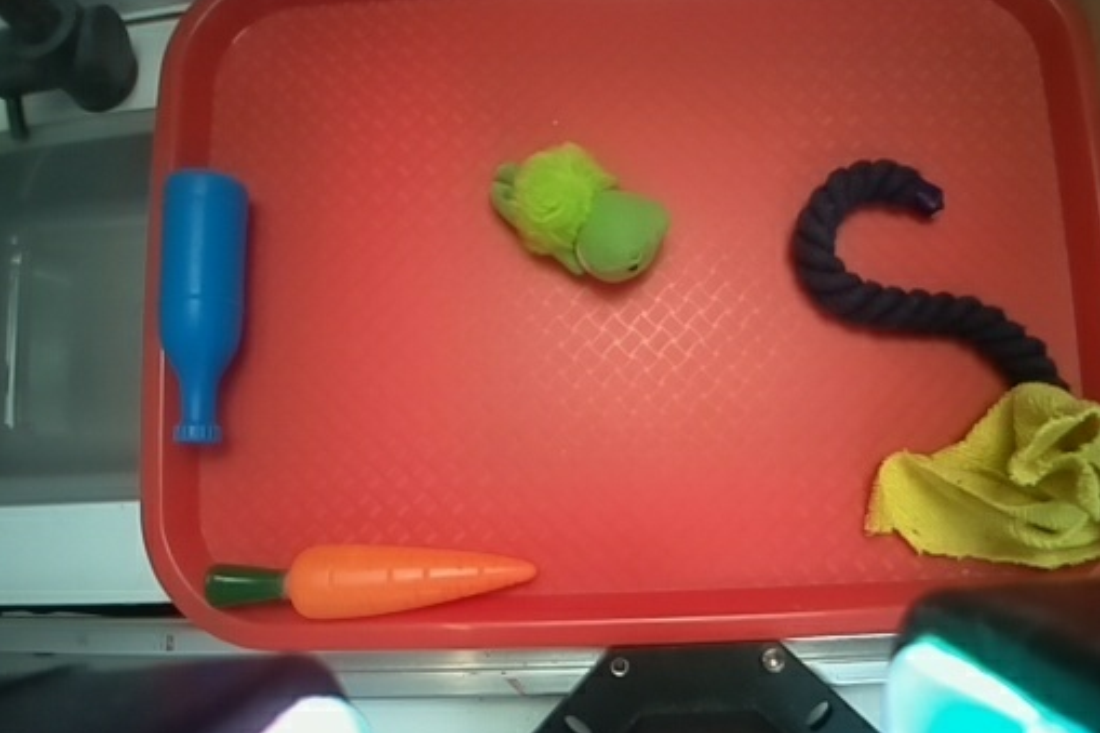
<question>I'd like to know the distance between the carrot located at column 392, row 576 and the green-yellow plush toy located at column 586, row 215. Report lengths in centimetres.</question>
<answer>16.4</answer>
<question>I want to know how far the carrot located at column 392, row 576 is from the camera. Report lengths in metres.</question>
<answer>0.276</answer>
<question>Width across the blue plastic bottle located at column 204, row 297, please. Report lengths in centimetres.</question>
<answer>3.2</answer>
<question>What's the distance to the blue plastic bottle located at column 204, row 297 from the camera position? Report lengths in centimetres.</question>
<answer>28.1</answer>
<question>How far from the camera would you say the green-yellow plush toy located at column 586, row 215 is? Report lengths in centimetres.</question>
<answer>29.1</answer>
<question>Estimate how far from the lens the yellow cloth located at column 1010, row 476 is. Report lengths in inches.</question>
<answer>11.1</answer>
